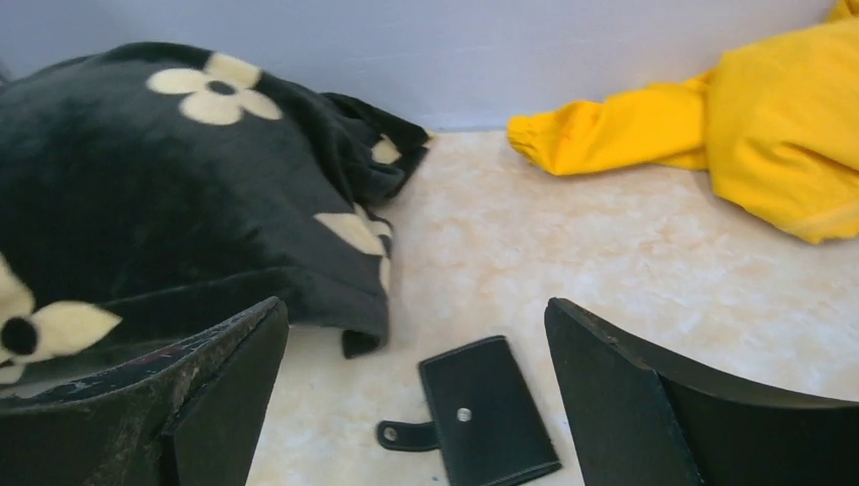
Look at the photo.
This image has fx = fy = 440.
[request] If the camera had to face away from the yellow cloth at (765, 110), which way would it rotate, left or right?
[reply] left
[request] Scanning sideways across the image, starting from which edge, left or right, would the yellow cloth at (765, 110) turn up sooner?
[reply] right
